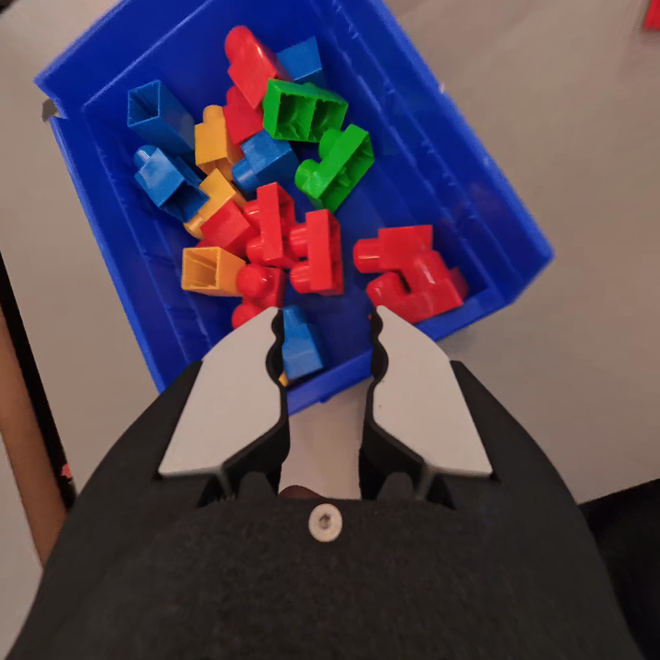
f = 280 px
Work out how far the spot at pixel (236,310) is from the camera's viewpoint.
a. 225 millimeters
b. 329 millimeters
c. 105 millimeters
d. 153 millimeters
a. 225 millimeters
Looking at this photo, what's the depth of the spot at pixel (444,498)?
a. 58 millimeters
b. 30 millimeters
a. 58 millimeters
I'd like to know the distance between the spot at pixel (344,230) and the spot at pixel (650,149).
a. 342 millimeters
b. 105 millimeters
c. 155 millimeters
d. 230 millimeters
d. 230 millimeters
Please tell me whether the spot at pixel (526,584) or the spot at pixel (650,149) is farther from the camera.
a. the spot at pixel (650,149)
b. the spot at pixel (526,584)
a. the spot at pixel (650,149)
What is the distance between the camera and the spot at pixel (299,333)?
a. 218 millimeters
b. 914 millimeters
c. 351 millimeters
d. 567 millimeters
a. 218 millimeters
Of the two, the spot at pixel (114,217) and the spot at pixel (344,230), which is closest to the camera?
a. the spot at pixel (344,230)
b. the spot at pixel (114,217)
b. the spot at pixel (114,217)
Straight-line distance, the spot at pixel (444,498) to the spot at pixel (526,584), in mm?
18 millimeters
